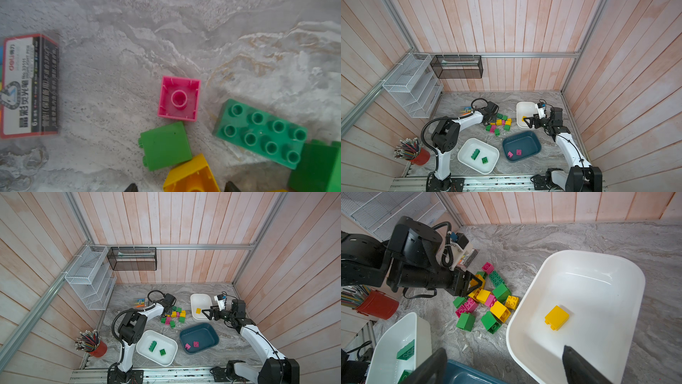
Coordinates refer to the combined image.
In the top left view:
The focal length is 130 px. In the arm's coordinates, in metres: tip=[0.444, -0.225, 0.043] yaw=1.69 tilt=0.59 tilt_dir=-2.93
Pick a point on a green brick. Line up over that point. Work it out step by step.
Green brick: pixel (165, 145)
Where the gripper would land: (179, 191)
Offset right in the picture: about -0.012 m
Offset up in the picture: about 0.029 m
Picture right, in the arm's axes = (cos(yaw), sin(yaw)) = (cos(1.69), sin(1.69)) = (-0.119, 0.993)
Picture up, in the arm's axes = (-sin(yaw), cos(yaw)) = (-0.993, -0.119)
Move = offset right * picture right + offset up * picture up = -0.012 * (-0.119, 0.993) + 0.029 * (-0.993, -0.119) = (-0.027, -0.015) m
Target = tip + move = (0.444, -0.225) + (-0.027, -0.015) = (0.417, -0.240) m
Distance to move = sqrt((-0.027)^2 + (-0.015)^2) = 0.031 m
Already lined up (within 0.02 m)? 0.031 >= 0.02, so no
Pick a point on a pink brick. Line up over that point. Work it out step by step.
Pink brick: pixel (179, 98)
Where the gripper would land: (179, 191)
Offset right in the picture: about 0.000 m
Offset up in the picture: about 0.065 m
Picture right, in the arm's axes = (cos(yaw), sin(yaw)) = (cos(1.69), sin(1.69)) = (-0.119, 0.993)
Picture up, in the arm's axes = (-sin(yaw), cos(yaw)) = (-0.993, -0.119)
Move = offset right * picture right + offset up * picture up = 0.000 * (-0.119, 0.993) + 0.065 * (-0.993, -0.119) = (-0.065, -0.008) m
Target = tip + move = (0.444, -0.225) + (-0.065, -0.008) = (0.379, -0.233) m
Distance to move = sqrt((-0.065)^2 + (-0.008)^2) = 0.065 m
Already lined up (within 0.02 m)? 0.065 >= 0.02, so no
